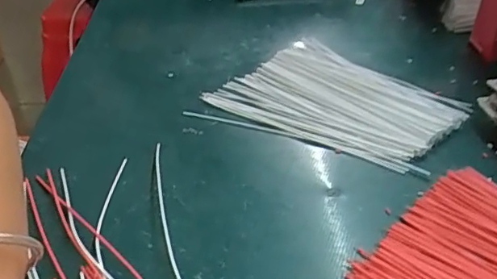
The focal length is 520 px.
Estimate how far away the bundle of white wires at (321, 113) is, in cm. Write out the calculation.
Edge pixels: (201, 95), (472, 109)
Physical size ≈ 18.9 cm
Apparent size = √((472 - 201)² + (109 - 95)²) = 271 px
Distance from the camera = focal length · physical size / apparent size = 520 · 18.9 / 271 = 36.3 cm
